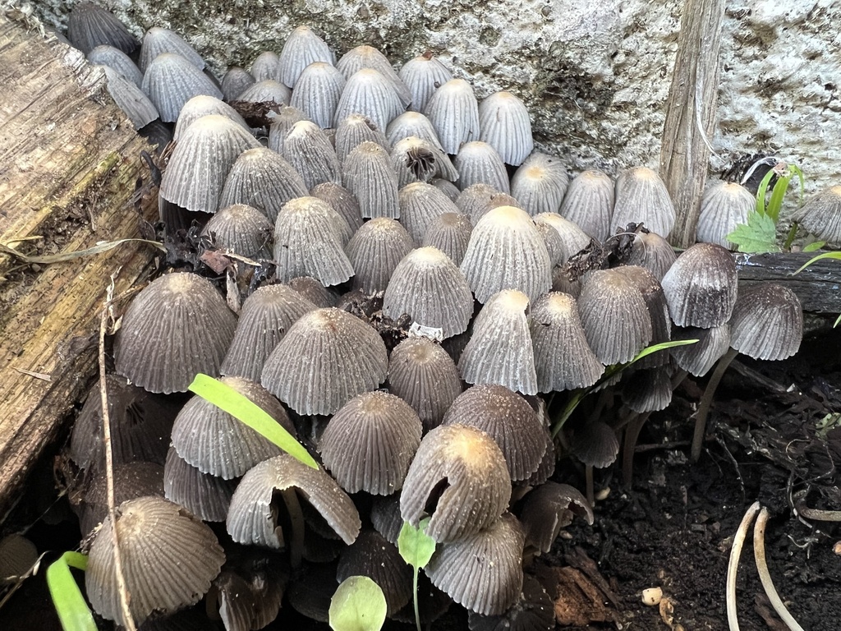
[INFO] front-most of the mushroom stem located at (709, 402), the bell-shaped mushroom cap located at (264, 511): The bell-shaped mushroom cap.
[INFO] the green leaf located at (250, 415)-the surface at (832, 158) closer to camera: The green leaf located at (250, 415).
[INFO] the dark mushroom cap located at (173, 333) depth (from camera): 236 millimeters.
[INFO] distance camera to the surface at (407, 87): 345 millimeters.
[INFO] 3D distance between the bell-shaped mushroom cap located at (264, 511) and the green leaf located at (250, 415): 20 millimeters.
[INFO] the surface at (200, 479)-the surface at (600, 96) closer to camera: The surface at (200, 479).
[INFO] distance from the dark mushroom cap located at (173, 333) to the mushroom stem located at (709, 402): 151 millimeters.
